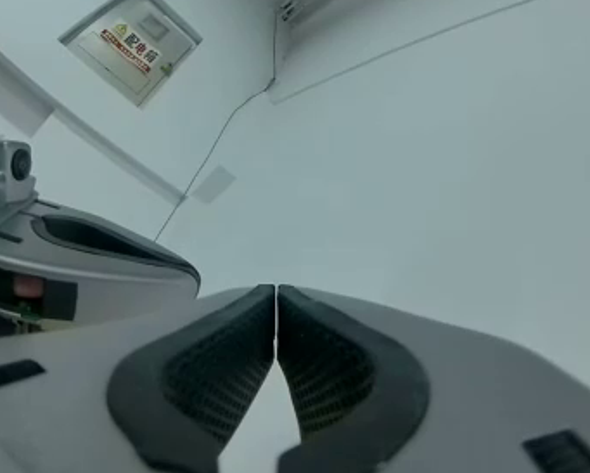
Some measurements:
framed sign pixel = (x=137, y=45)
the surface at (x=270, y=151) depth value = 1068 millimetres
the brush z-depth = No brush in this image
